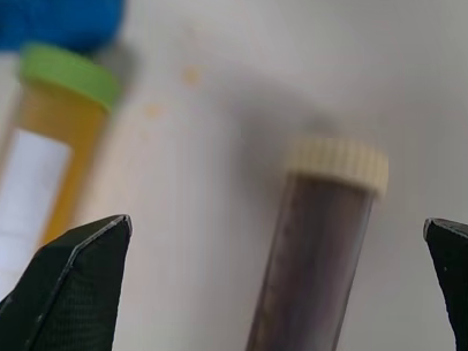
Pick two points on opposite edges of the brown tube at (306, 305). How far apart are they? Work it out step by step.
Actual size ≈ 2.7 cm
Opposite edges: (259, 295), (343, 314)
Apparent size = √((343 − 259)² + (314 − 295)²) = 86 px
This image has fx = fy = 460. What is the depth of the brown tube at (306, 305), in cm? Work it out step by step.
Distance from the camera = focal length × actual size / apparent size = 460 × 2.7 / 86 = 14.4 cm
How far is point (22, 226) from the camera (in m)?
0.149
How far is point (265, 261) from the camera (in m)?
0.165
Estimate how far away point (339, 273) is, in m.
0.142
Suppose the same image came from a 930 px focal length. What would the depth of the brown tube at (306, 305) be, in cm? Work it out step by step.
Distance from the camera = focal length × actual size / apparent size = 930 × 2.7 / 86 = 29.2 cm
